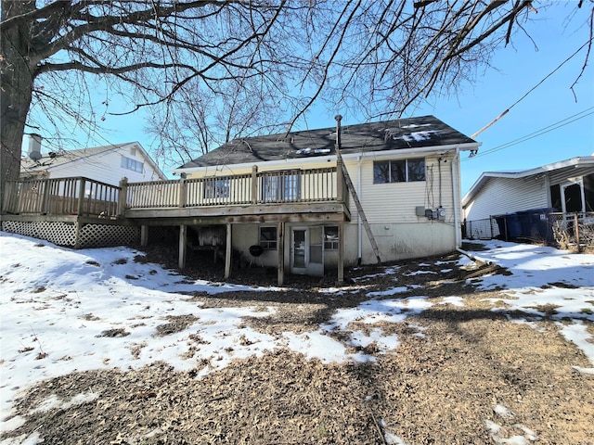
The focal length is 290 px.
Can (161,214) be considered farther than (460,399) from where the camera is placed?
Yes

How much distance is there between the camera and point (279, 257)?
889 centimetres

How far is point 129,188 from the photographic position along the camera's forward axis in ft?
33.1

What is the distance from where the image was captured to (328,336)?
3830 millimetres

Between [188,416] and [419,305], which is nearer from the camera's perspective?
[188,416]

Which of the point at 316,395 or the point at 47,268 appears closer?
the point at 316,395

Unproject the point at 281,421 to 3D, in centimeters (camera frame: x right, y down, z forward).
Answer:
(-12, 152, 219)

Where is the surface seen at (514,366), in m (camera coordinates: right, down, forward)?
(2.17, 1.44, 2.85)

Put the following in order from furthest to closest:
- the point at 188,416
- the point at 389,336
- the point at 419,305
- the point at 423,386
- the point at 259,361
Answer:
the point at 419,305
the point at 389,336
the point at 259,361
the point at 423,386
the point at 188,416

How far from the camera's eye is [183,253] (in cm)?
957

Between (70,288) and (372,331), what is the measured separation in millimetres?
6105

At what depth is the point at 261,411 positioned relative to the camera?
7.58 feet

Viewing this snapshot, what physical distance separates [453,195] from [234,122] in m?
8.46

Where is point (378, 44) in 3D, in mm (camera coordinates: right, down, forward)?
(1066, -2334, 3760)

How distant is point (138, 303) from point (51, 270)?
261 cm

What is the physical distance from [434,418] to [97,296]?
6262 mm

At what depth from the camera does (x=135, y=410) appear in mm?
2318

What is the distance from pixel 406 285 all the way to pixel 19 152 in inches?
473

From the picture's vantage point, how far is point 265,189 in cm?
908

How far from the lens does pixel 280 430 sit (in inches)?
82.2

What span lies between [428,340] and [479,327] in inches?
30.9

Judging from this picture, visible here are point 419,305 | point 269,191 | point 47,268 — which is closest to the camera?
point 419,305

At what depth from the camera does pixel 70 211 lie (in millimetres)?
8656
